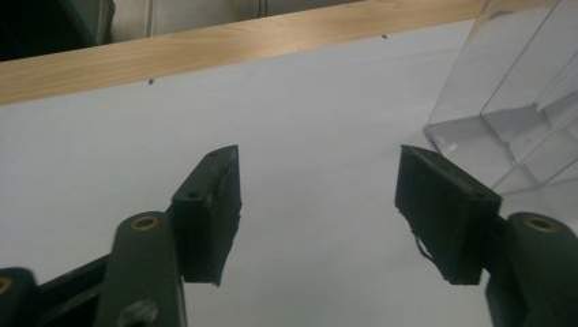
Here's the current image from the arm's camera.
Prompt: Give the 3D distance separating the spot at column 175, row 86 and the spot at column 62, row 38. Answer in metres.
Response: 1.238 m.

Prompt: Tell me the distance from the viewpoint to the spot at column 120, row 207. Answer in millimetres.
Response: 170 mm.

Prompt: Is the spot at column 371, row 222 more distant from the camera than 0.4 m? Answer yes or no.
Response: No.

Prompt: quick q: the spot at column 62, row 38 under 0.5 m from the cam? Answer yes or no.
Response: No.

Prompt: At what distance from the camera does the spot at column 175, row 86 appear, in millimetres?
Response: 231 mm.

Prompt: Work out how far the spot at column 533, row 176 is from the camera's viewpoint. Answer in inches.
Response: 6.7 in.

